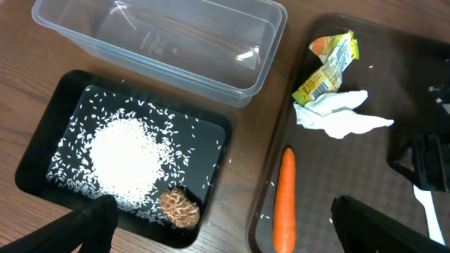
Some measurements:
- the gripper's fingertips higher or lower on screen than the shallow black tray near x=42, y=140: lower
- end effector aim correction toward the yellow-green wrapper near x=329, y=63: right: 6 inches, then up: 0 inches
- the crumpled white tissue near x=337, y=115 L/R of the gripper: right
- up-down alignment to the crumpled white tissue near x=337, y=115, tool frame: down: 2 inches
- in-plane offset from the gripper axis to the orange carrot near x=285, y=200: right: 3 inches, then down: 6 inches
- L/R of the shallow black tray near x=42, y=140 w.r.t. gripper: left
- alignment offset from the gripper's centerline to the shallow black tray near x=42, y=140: left: 11 inches, then down: 4 inches
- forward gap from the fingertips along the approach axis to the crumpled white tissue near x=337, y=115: 9 inches
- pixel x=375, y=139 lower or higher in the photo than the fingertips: higher
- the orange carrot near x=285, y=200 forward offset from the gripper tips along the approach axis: 7 inches
